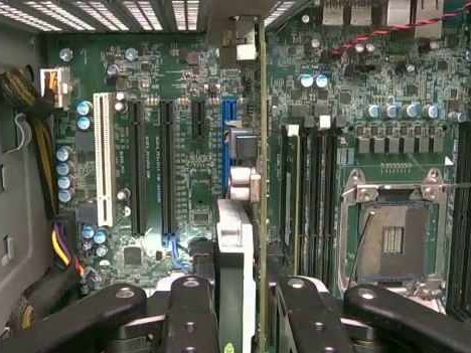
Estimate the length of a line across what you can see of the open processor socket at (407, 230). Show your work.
Real span ≈ 7.7 cm
Edge pixels: (339, 228), (445, 232)
Span in the image = √((445 - 339)² + (232 - 228)²) = 106 px
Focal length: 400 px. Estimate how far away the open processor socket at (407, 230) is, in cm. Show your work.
Distance = focal length × real span / span in the image = 400 × 7.7 / 106 = 29.1 cm
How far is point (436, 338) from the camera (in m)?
0.08
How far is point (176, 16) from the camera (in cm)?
19.9
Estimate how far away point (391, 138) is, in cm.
26.8
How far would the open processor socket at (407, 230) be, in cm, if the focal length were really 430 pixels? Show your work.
Distance = focal length × real span / span in the image = 430 × 7.7 / 106 = 31.2 cm
